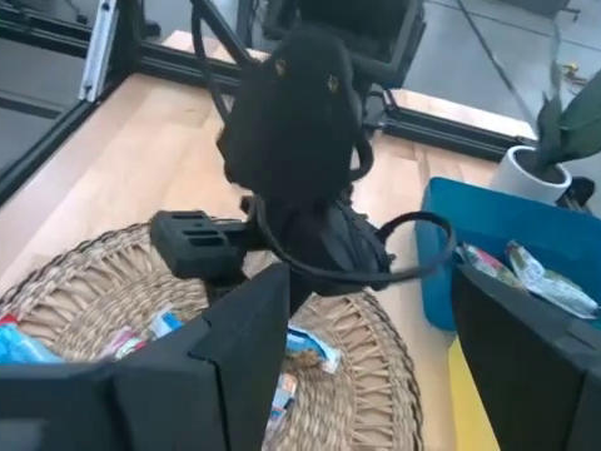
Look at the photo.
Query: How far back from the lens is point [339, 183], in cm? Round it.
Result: The camera is 20 cm from point [339, 183].
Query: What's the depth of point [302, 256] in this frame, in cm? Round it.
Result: Maybe 24 cm.
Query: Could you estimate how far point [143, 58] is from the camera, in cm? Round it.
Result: Roughly 67 cm from the viewpoint.
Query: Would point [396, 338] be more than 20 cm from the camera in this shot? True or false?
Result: True
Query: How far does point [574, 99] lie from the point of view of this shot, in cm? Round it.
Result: About 47 cm from the camera.
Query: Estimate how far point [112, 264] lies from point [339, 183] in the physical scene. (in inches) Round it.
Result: That's roughly 12 in.
